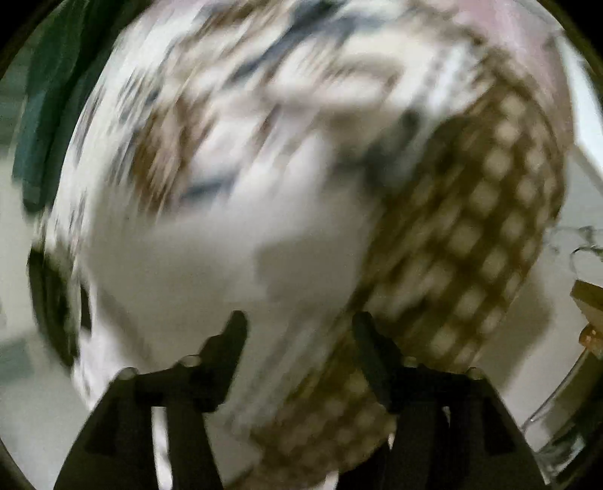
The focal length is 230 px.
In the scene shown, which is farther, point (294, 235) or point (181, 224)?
point (181, 224)

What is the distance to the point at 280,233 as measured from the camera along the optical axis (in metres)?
0.149

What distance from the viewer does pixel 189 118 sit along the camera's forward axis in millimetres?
171

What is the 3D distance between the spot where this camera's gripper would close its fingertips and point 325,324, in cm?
2.0

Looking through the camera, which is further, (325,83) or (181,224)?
(181,224)

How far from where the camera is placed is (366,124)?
12.7 cm

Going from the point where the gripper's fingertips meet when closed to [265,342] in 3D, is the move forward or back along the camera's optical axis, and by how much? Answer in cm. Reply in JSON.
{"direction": "forward", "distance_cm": 2.6}

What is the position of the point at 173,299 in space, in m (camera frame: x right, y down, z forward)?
(-0.113, 0.038, 0.184)

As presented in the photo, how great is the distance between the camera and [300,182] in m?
0.143

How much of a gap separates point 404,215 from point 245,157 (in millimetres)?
116

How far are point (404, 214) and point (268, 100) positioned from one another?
0.425 feet

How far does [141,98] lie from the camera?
0.661ft

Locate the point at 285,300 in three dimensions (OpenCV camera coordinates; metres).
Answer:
(-0.009, 0.028, 0.149)

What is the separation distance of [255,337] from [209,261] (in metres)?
0.067

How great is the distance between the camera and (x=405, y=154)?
0.396ft

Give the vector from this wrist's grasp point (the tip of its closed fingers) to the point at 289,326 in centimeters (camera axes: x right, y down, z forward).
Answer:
(-0.8, 1.0, 2.0)

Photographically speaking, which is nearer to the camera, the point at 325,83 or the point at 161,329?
the point at 325,83

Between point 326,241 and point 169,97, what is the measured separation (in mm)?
237

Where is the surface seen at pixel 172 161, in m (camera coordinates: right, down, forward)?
(-0.118, -0.088, 0.178)

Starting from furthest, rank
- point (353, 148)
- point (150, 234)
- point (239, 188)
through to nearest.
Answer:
point (150, 234) → point (239, 188) → point (353, 148)

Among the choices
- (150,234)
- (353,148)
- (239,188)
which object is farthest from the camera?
(150,234)

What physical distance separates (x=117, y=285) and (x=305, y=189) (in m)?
0.258

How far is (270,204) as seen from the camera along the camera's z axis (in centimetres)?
15.0

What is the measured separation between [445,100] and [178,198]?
0.222m

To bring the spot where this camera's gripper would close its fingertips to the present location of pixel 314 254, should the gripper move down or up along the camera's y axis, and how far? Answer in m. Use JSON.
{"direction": "up", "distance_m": 0.038}

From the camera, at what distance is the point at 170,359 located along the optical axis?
0.193 m

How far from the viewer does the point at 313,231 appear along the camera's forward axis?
5.57 inches
